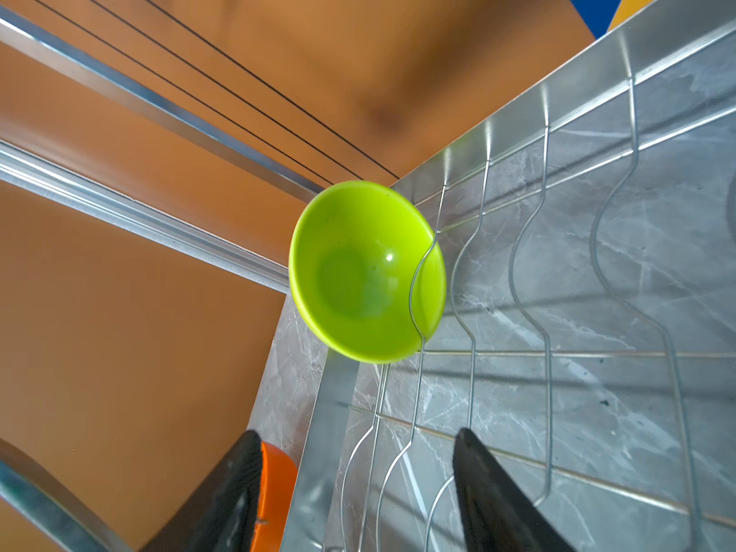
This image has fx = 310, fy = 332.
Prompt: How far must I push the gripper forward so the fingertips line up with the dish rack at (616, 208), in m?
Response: 0.107 m from the fingertips.

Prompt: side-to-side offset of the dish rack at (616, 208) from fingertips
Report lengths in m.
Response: 0.143 m right, roughly.

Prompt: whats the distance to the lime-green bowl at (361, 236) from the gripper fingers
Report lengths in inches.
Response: Something like 6.1 in.

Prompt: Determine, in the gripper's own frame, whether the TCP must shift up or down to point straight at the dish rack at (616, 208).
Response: You'd move up.

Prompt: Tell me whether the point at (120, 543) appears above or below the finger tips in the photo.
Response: The point at (120, 543) appears below the finger tips in the photo.

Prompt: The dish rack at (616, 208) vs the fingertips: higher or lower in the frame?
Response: In the frame, the dish rack at (616, 208) appears higher than the fingertips.

